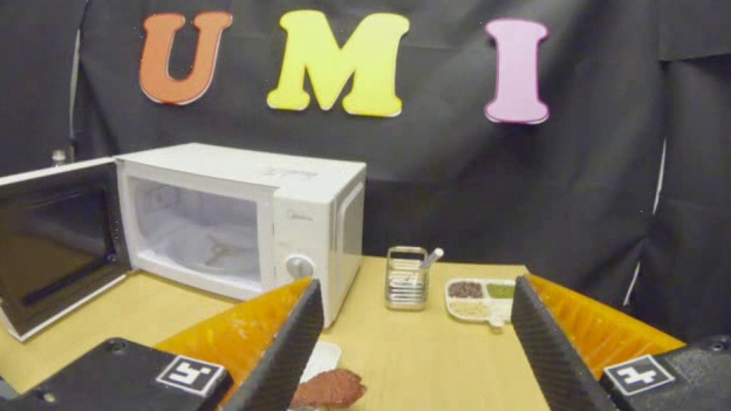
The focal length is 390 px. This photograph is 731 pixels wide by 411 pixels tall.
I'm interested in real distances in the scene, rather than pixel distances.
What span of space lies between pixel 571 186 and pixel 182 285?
92.5 centimetres

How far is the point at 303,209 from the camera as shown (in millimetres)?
509

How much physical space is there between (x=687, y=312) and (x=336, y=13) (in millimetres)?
1265

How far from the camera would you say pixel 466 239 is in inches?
37.38

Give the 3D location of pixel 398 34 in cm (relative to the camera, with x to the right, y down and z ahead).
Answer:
(7.9, -49.1, 85.9)

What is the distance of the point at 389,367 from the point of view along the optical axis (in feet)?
1.634

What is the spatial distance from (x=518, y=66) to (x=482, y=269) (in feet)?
1.910

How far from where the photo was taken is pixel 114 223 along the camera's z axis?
1.885 feet

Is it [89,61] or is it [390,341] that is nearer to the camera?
[390,341]

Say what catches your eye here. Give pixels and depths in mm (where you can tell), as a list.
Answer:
- sectioned condiment dish (477, 299): 698 mm
- food (329, 388)
- metal holder (408, 276): 715 mm
- microwave (238, 221): 853 mm

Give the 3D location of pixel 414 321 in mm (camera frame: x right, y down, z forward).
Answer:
(78, 233, 626)

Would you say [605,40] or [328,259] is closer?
[328,259]

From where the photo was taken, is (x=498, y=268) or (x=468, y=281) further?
(x=498, y=268)

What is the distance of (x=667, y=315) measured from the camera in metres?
0.692

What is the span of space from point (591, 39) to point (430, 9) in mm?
444

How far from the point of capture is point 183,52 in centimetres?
88.1

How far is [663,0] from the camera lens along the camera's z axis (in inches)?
24.65

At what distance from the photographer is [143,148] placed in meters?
0.941
